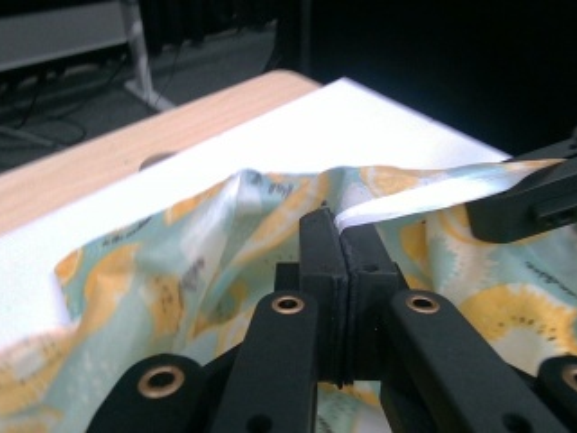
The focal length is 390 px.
Distance of point x=127, y=112 relative to point x=379, y=139 (metres)? Leave out the unit.
1.541
How far is point x=338, y=35 from me, looking through this camera (metres)? Leave out the unit.
1.108
Point x=54, y=46 is further than point x=287, y=365 by how much (metres)? Leave out the unit.
1.370
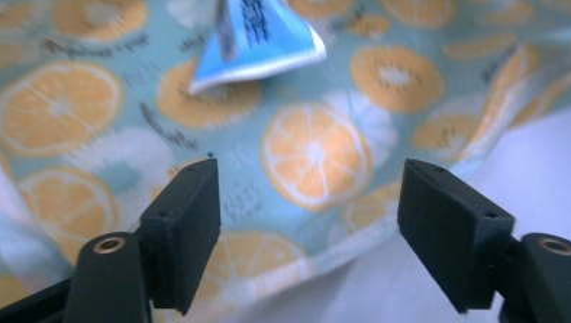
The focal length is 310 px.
Distance of point x=70, y=58 relative to point x=257, y=58 (metres)? Leave out the unit.
0.091
How far is point x=222, y=293 from me, looking through this camera (metres)? Leave out the unit.
0.109
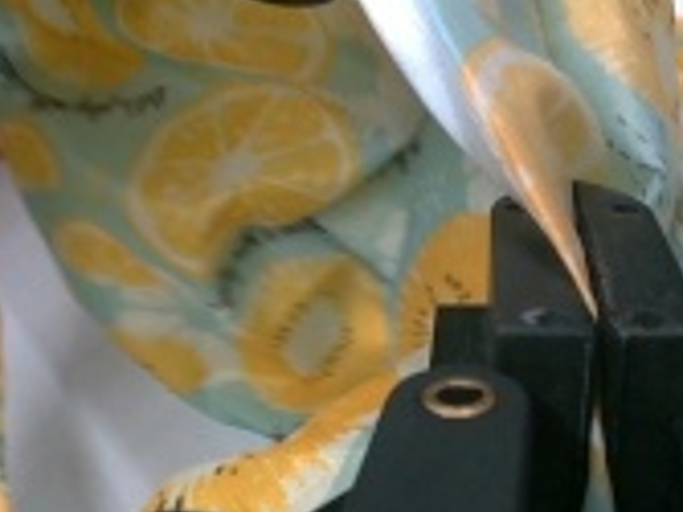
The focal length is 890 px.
Distance of point x=51, y=309 relative to point x=141, y=313 (metres)? Leave out the unit.
0.075
How far is point x=141, y=313 from me, looking through this camera (metres)? Leave out the unit.
0.208
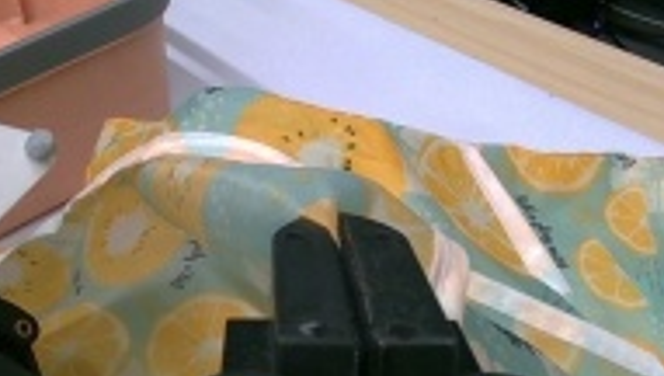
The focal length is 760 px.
Distance of point x=457, y=116 relative to point x=133, y=113 (metres)? Leave out the unit.
0.164
How far is point x=356, y=74 from me, looking through this camera (metres)? Leave out the unit.
0.424
